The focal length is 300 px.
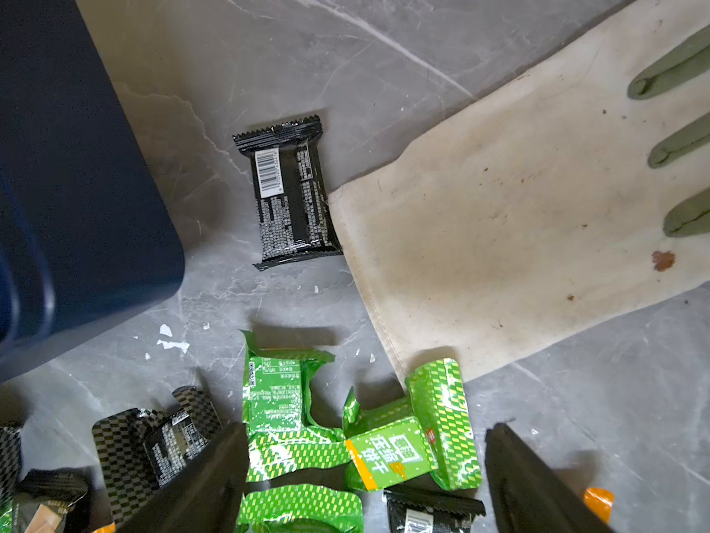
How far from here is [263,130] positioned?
18.8 centimetres

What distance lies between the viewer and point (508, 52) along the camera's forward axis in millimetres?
176

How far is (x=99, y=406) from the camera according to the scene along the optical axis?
0.21 meters

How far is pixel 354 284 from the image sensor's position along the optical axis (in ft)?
0.61

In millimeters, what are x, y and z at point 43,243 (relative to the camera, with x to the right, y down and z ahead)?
(-108, -7, 105)

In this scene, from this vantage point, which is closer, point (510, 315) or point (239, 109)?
point (510, 315)

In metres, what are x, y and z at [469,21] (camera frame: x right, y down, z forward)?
(0.070, -0.138, 0.180)

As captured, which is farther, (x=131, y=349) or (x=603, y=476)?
(x=131, y=349)

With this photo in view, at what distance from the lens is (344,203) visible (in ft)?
0.60

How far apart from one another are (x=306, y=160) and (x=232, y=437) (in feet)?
0.47

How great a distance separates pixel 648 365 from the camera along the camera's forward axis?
160 mm

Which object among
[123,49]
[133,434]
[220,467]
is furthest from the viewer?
[123,49]

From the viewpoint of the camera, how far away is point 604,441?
162 mm

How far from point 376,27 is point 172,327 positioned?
8.92 inches

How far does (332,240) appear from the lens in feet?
0.61

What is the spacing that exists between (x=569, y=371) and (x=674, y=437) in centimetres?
6.1

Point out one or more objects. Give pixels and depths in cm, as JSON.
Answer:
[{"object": "box", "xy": [41, 184], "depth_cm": 11.1}]

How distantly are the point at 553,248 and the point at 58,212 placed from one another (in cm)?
22.5
